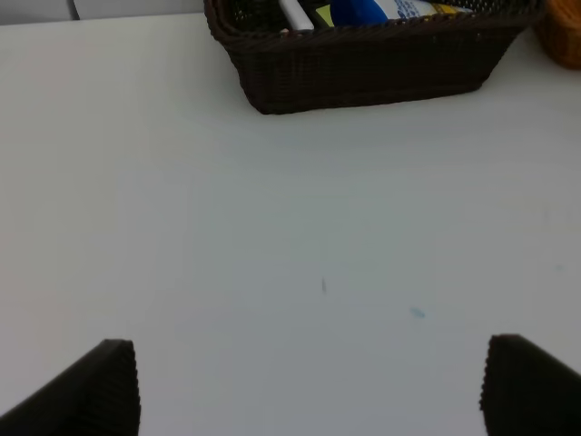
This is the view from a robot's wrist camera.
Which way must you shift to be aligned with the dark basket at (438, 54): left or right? right
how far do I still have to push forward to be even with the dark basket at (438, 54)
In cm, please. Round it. 42 cm
